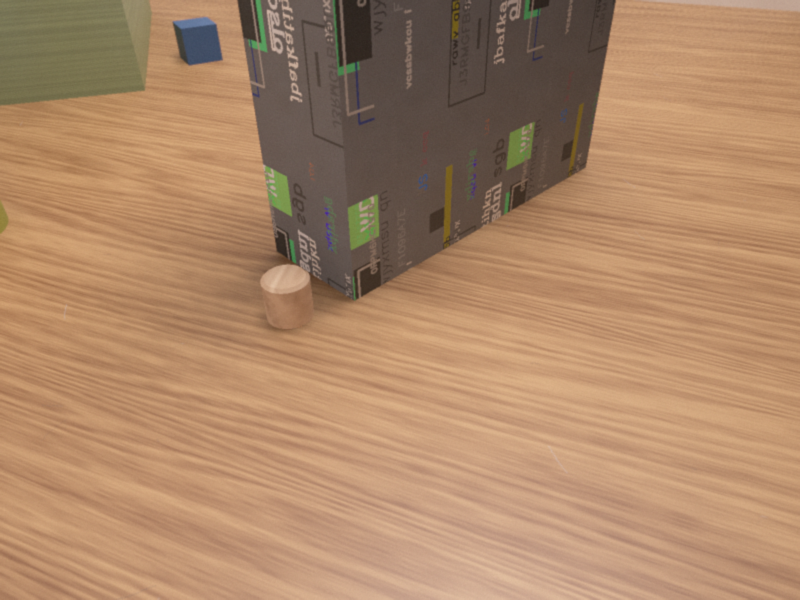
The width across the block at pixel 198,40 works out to 38 mm.
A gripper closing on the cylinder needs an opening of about 20 mm.
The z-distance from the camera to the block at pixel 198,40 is 570 mm.
